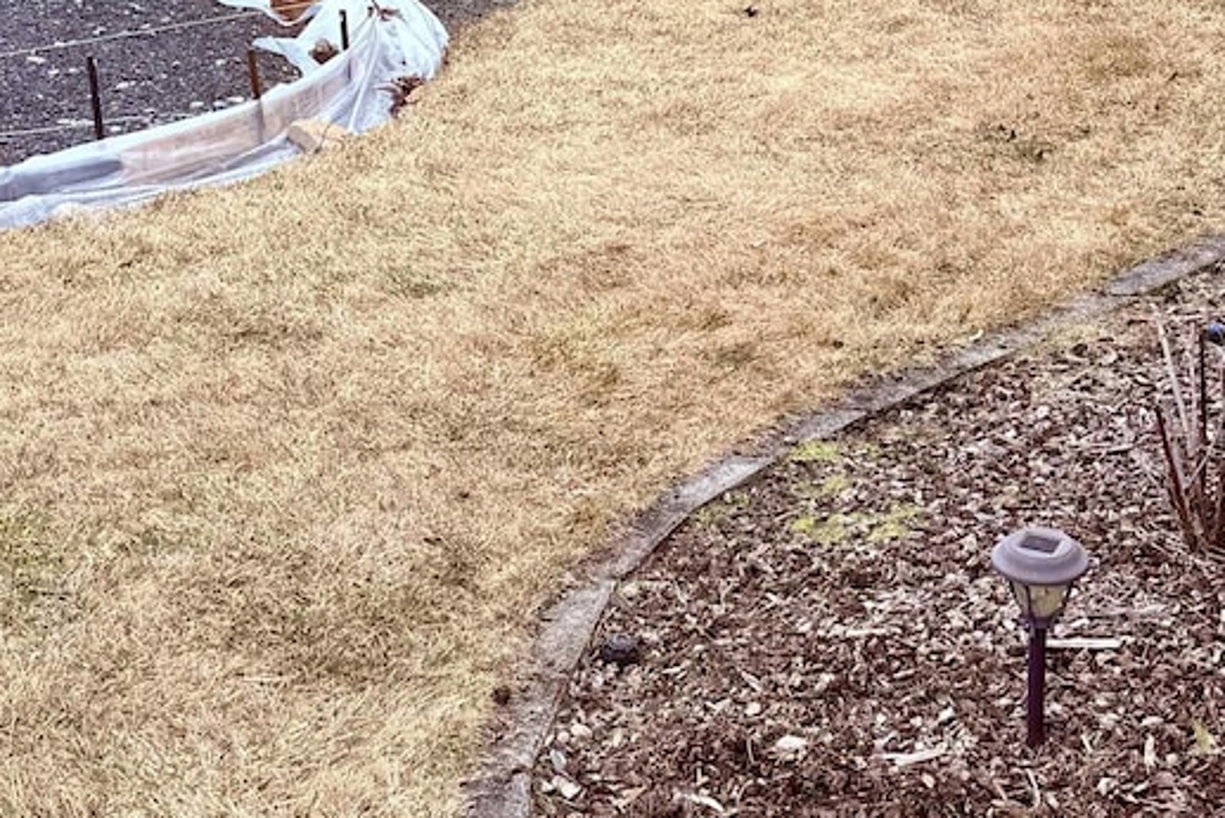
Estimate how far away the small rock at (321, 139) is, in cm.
530.9
